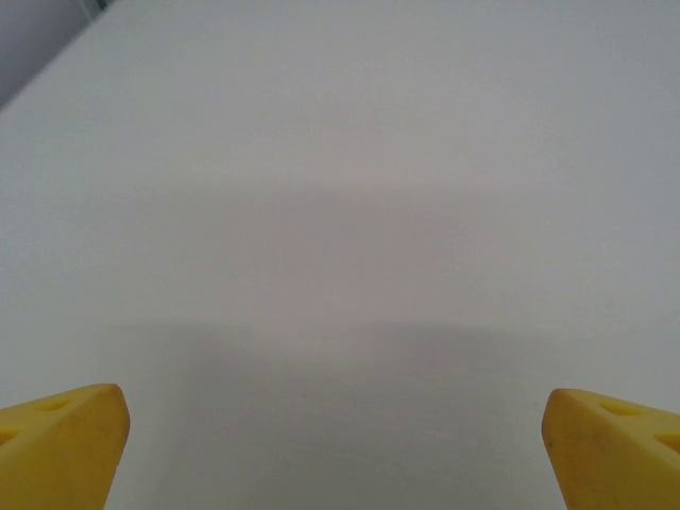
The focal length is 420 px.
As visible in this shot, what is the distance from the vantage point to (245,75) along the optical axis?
280mm

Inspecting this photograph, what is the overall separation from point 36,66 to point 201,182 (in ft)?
0.79

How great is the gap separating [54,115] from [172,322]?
0.19 metres

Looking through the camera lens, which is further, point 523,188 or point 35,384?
point 523,188

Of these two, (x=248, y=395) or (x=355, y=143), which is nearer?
(x=248, y=395)

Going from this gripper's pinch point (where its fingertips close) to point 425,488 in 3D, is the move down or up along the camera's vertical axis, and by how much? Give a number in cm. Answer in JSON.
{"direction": "down", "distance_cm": 3.8}

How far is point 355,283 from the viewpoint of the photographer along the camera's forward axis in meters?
0.17

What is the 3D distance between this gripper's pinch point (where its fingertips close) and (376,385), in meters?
0.06

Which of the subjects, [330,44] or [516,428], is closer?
[516,428]

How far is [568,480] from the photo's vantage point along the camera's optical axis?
8.6cm

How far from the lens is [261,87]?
27.0cm

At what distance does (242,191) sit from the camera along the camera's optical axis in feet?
0.70

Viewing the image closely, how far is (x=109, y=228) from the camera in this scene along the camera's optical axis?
0.672 feet

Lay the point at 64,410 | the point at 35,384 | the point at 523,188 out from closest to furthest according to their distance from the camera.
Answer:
the point at 64,410
the point at 35,384
the point at 523,188

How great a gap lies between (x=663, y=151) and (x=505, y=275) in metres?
0.12

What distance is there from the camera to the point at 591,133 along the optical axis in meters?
0.22

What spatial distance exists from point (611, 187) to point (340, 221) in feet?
0.42

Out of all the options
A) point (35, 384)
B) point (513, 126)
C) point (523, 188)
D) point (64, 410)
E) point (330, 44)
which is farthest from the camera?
point (330, 44)

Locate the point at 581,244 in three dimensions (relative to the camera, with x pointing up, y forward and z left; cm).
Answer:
(0.4, 17.8, -10.6)

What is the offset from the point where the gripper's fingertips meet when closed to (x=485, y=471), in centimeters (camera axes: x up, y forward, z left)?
(-3.3, 3.7, -4.5)

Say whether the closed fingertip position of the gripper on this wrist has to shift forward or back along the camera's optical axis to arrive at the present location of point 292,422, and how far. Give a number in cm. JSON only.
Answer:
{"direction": "forward", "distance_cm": 5.0}

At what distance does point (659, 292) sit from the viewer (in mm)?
162

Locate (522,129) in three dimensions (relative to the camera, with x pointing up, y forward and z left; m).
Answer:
(0.069, 0.226, -0.101)

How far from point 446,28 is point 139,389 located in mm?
299

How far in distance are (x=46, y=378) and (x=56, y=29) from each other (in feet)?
1.12

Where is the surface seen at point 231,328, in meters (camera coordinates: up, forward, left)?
(-0.030, 0.167, 0.042)

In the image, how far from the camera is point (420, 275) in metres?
0.17
